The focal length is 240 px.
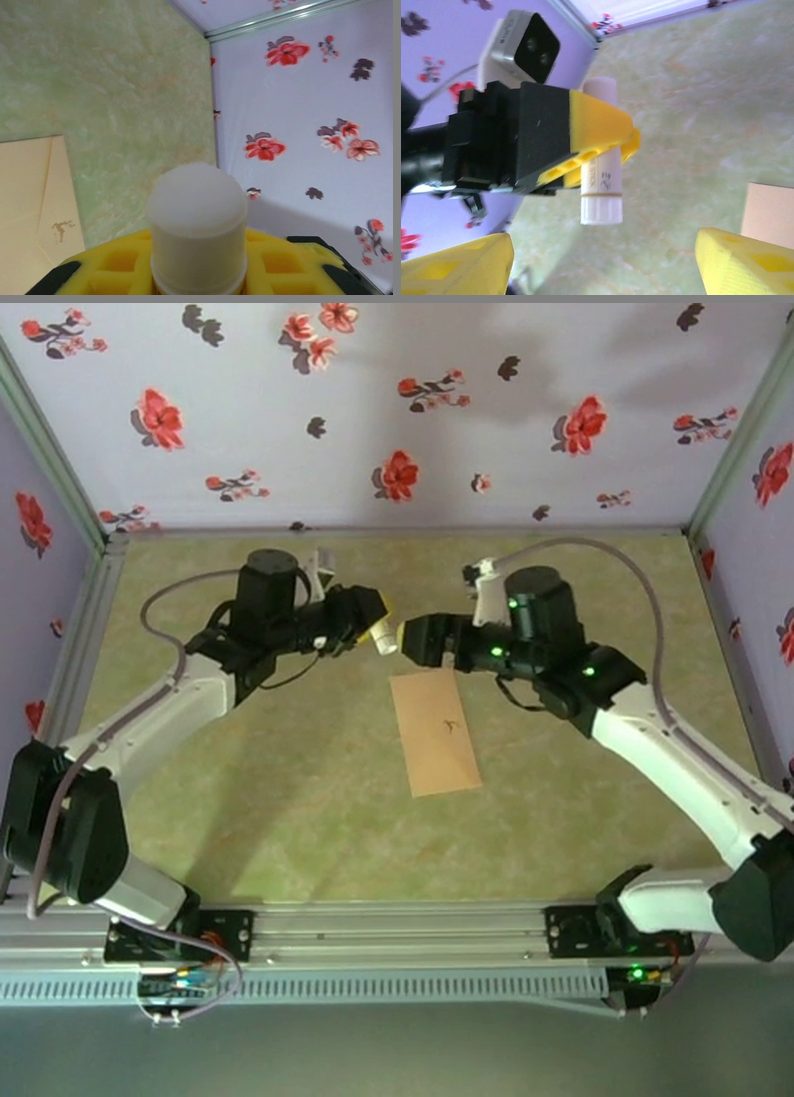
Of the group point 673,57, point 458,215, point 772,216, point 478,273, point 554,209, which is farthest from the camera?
point 458,215

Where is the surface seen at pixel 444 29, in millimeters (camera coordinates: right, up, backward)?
(-371, 284, -569)

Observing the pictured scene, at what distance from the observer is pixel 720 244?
7.5 centimetres

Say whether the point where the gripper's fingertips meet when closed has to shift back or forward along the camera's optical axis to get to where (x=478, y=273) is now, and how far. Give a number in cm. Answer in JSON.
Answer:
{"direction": "back", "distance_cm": 2.3}

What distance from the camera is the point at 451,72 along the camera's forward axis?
594mm

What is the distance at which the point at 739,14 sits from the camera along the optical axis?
0.44m

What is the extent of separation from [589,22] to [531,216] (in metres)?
0.62

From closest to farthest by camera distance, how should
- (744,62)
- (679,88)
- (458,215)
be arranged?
(744,62)
(679,88)
(458,215)

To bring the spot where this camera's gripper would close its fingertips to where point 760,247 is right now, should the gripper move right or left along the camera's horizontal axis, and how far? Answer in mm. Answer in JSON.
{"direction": "right", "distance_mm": 48}

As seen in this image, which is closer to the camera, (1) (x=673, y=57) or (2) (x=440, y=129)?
(2) (x=440, y=129)

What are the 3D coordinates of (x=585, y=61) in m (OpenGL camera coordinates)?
(-0.048, 0.302, -0.831)

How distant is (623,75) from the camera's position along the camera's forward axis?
1.962ft

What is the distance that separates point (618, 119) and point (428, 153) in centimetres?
13.3

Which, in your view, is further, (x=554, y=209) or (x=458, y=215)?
(x=458, y=215)

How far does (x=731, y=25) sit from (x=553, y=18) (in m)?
0.51

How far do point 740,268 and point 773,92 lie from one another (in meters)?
0.37

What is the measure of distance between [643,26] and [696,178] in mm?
458

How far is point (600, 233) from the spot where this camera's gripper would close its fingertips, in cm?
37.2

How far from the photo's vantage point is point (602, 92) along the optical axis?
15.4 cm

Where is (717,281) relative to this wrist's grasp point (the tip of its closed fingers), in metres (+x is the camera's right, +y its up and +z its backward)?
(0.037, -0.007, 0.015)

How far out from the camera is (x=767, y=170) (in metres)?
0.31

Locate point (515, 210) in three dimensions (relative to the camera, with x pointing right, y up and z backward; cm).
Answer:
(-24.1, -18.1, -68.5)

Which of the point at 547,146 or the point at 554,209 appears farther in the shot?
the point at 554,209

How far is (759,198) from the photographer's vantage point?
0.30 metres

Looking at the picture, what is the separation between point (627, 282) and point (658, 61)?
17.50 inches

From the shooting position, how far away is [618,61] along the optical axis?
641mm

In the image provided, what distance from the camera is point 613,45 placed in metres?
0.69
